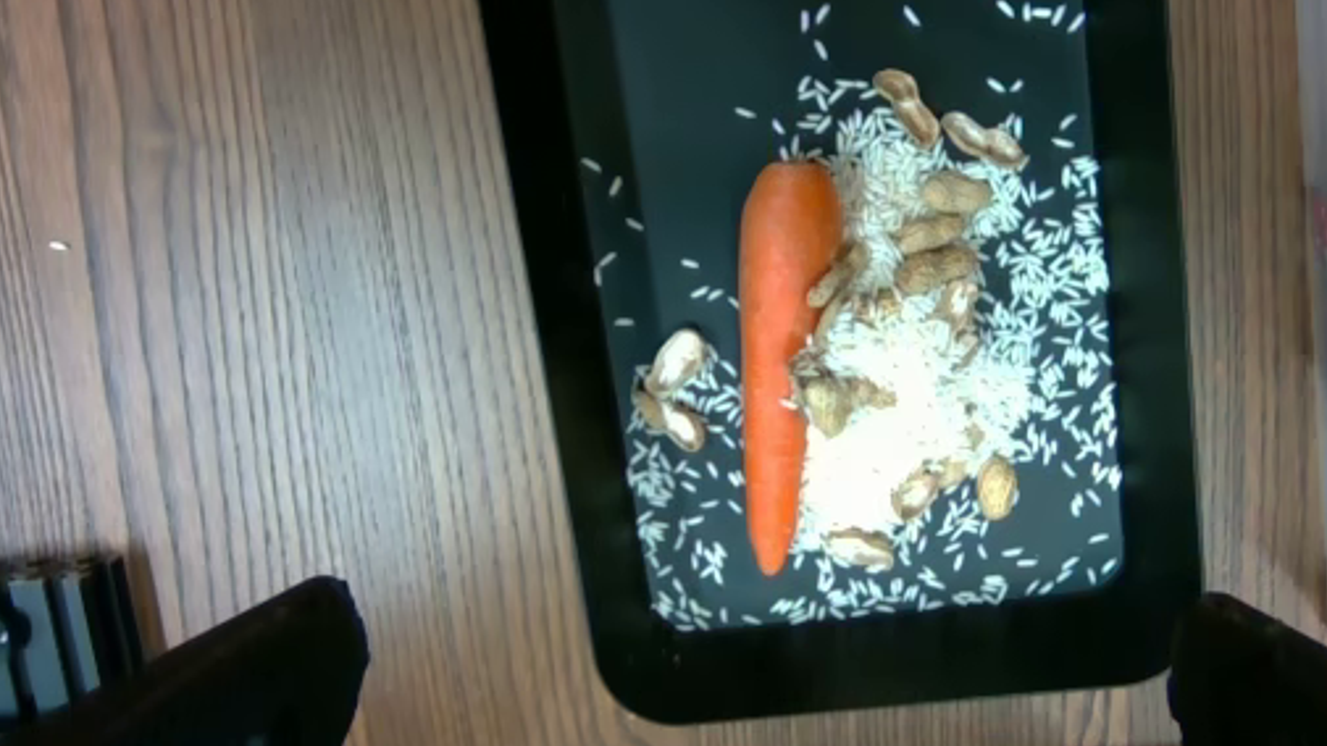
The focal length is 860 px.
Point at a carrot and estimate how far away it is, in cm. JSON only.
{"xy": [794, 208], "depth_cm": 25.5}
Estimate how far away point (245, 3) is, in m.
0.281
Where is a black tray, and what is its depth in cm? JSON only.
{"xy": [1086, 639], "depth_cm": 29.5}
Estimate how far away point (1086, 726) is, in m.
0.306
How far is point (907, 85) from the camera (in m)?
0.270
